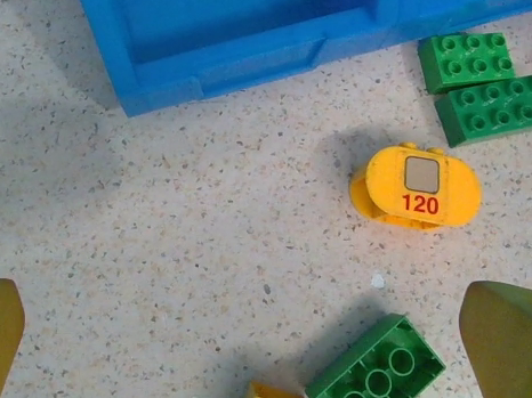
**If the robot was trying to centre the green brick at column 498, row 108, did its aim overshoot to the left?**
yes

**With a barrier placed midway between the green brick at column 498, row 108 and the rounded yellow plastic brick at column 409, row 187, which side of it in the image, right or left, would the arm reach to grab the rounded yellow plastic brick at column 409, row 187?**
left

**To crop the green brick at column 498, row 108 out of the photo while keeping the rounded yellow plastic brick at column 409, row 187, which edge should you trim from: bottom or top?**
top

**To tap the rounded yellow plastic brick at column 409, row 187 on the edge farthest from the gripper, which edge should the gripper aim for, left or right as seen by the camera?**
right

